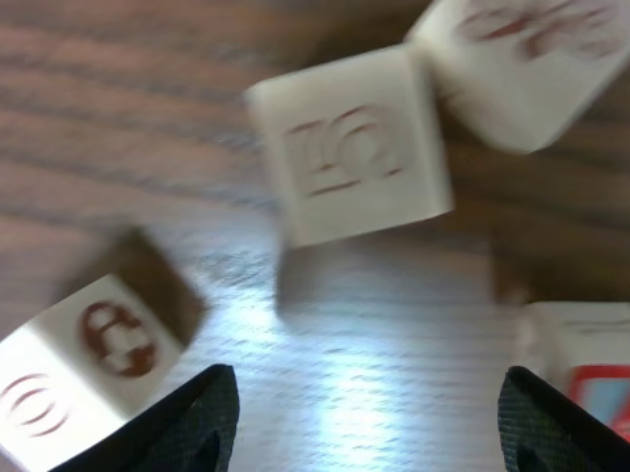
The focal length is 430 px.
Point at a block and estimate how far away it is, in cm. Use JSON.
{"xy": [344, 118], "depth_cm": 7.2}
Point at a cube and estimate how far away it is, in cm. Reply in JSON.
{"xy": [64, 380], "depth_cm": 8.8}
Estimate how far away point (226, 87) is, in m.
0.101
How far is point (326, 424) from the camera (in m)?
0.125
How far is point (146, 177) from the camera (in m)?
0.107
